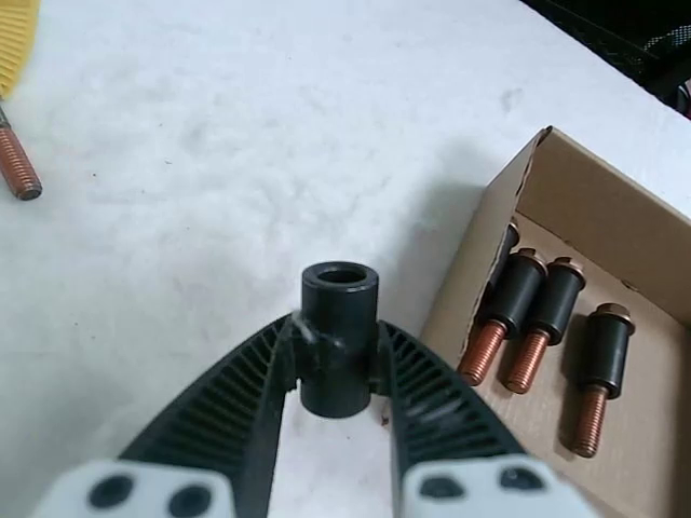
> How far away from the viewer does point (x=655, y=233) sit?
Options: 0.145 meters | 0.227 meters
0.227 meters
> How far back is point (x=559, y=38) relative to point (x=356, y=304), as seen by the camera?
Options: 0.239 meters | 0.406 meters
0.239 meters
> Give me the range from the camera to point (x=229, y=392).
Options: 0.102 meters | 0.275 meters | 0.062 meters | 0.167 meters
0.102 meters
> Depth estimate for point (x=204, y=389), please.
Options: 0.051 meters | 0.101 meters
0.101 meters
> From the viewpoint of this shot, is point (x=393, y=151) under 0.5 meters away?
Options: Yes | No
Yes
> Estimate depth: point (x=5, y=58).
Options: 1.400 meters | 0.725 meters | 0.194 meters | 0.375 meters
0.194 meters
